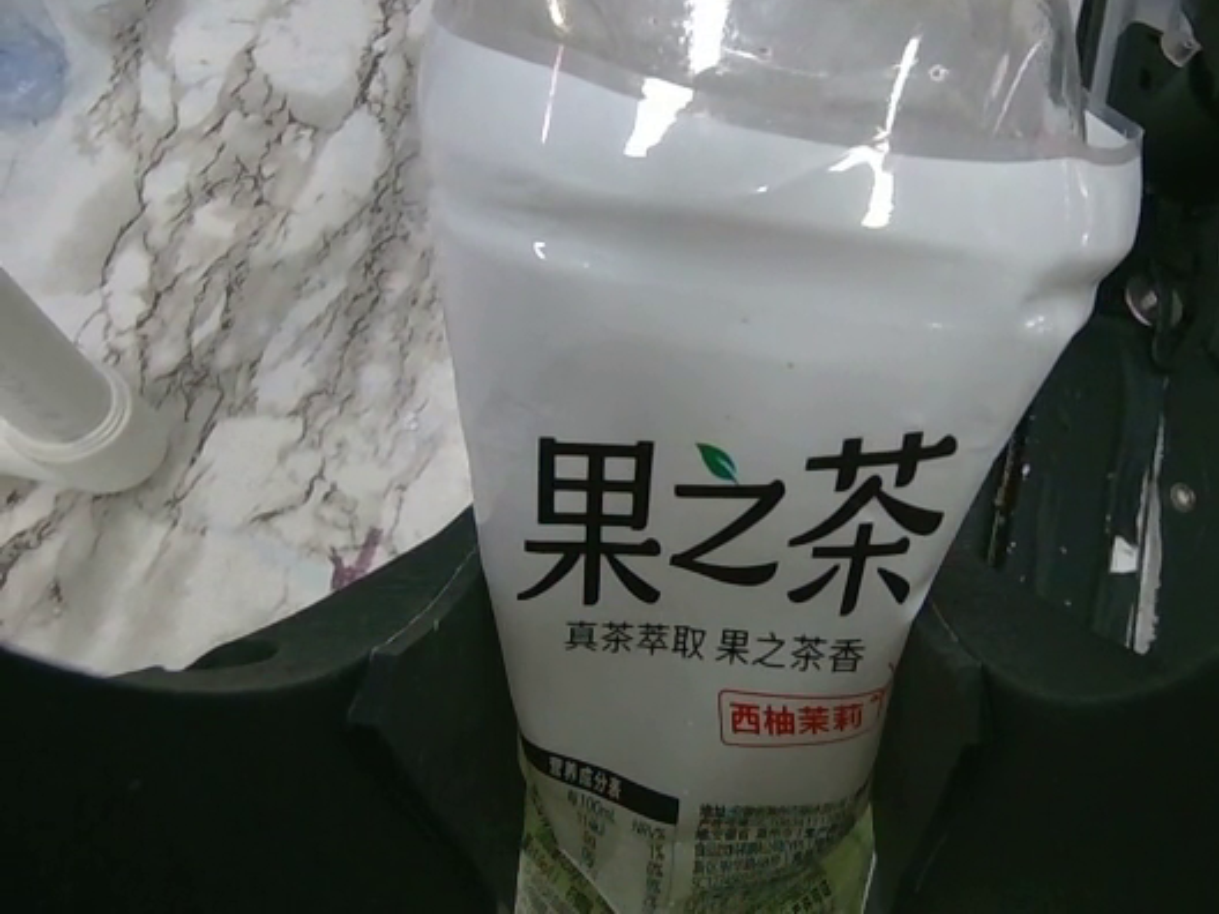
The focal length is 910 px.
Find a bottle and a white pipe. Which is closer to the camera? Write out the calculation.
Bottle: pixel (788, 208), depth ≈ 7.2 cm
White pipe: pixel (79, 430), depth ≈ 25.8 cm
Compare the depths: 7.2 < 25.8
Answer: bottle
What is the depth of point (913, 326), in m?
0.076
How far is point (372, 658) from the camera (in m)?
0.071
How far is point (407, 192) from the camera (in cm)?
37.5
